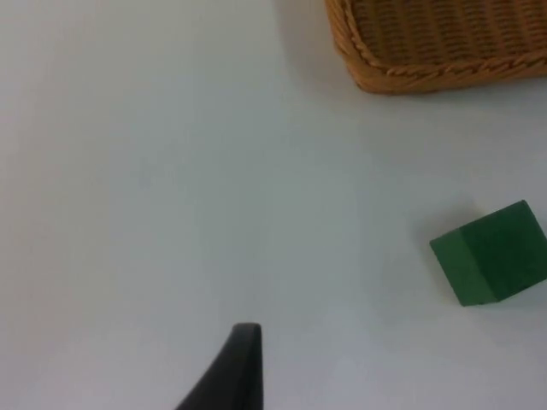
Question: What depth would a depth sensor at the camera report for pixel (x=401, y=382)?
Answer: 339 millimeters

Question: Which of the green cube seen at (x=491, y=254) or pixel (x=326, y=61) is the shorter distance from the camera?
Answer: the green cube seen at (x=491, y=254)

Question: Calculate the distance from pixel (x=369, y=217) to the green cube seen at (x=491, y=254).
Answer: 84 millimeters

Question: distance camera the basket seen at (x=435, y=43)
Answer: 392 millimeters

